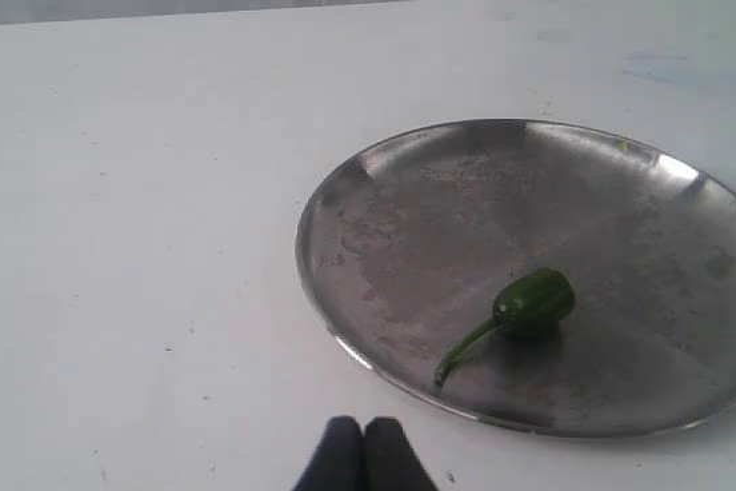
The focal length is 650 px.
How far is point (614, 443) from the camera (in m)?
0.272
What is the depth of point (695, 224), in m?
0.377
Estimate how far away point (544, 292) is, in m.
0.310
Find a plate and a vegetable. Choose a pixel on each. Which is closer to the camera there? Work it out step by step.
Plate: at (623, 215), depth ≈ 38.6 cm
Vegetable: at (536, 298), depth ≈ 30.7 cm
Compare the depths: 30.7 < 38.6
Closer to the camera: vegetable
